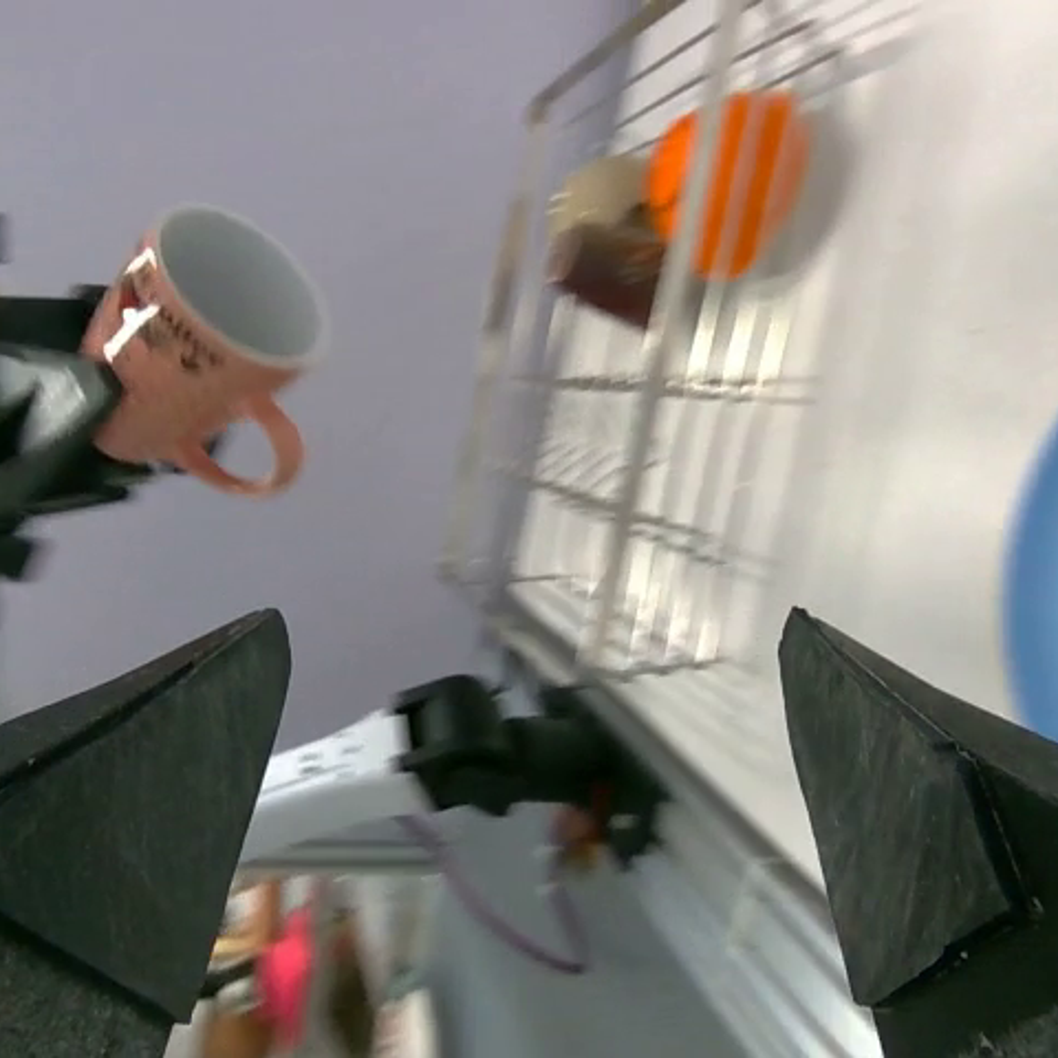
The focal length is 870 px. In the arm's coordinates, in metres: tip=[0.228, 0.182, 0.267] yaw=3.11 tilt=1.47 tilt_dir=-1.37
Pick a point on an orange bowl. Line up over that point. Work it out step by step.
Orange bowl: at (732, 173)
Going straight down, the gripper lands: right of the picture
Offset right in the picture ≈ -0.159 m
Offset up in the picture ≈ 0.344 m
Picture right, in the arm's axes = (cos(yaw), sin(yaw)) = (cos(3.11), sin(3.11)) = (-1.000, 0.032)
Picture up, in the arm's axes = (-sin(yaw), cos(yaw)) = (-0.032, -1.000)
Move = offset right × picture right + offset up × picture up = -0.159 × (-1.000, 0.032) + 0.344 × (-0.032, -1.000) = (0.148, -0.349) m
New position = tip + move = (0.228, 0.182) + (0.148, -0.349) = (0.376, -0.167) m
Distance to move = √(0.148² + (-0.349)²) = 0.379 m
Lined up before the move (within 0.02 m)? 0.379 ≥ 0.02, so no
